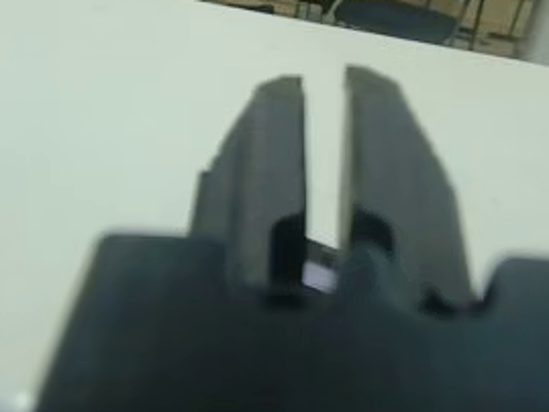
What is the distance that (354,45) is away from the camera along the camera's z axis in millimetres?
612

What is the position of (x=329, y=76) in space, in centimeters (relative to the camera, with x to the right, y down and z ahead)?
(4.7, -11.1, 50.7)

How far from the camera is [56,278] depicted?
24.0 centimetres

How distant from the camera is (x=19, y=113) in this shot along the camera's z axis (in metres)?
0.355

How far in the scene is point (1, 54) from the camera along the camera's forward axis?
0.431 metres

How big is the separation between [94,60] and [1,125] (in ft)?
0.433

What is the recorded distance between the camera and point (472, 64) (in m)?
0.616

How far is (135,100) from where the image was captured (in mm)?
398

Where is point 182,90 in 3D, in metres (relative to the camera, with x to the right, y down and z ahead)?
(-0.065, -0.082, 0.426)

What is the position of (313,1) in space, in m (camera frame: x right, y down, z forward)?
(0.169, -0.904, 2.568)

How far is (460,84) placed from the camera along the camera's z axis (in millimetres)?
545

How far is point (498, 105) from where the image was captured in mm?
509

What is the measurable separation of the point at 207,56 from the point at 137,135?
177mm

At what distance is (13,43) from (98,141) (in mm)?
172

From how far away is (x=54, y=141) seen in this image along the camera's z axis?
33.2 centimetres
